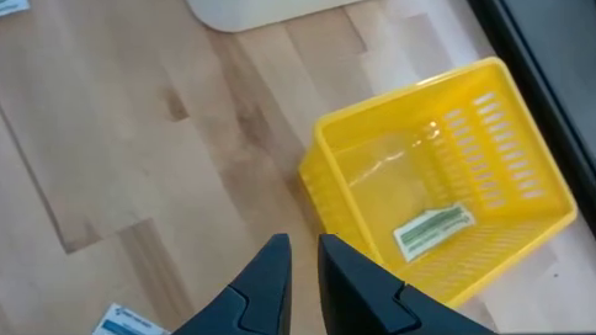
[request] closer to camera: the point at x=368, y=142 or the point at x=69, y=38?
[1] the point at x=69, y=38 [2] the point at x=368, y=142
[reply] 1
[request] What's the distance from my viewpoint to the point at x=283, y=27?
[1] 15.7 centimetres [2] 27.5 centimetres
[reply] 2
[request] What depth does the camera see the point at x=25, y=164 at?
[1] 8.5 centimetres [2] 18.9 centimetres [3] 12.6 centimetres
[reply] 2
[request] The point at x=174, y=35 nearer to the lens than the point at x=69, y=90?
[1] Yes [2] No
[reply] 2
